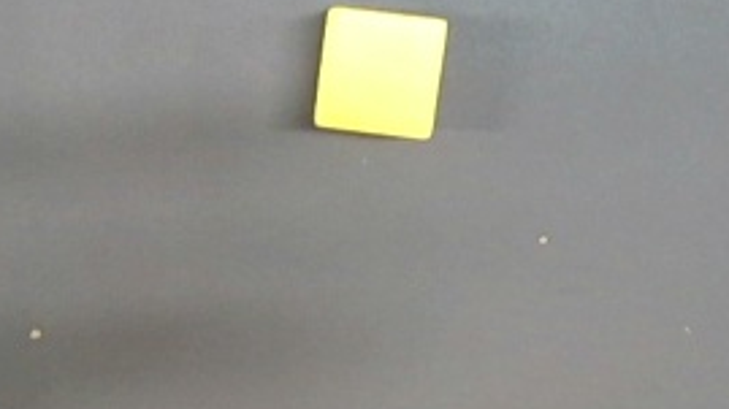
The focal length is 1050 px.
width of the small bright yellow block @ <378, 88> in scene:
49 millimetres
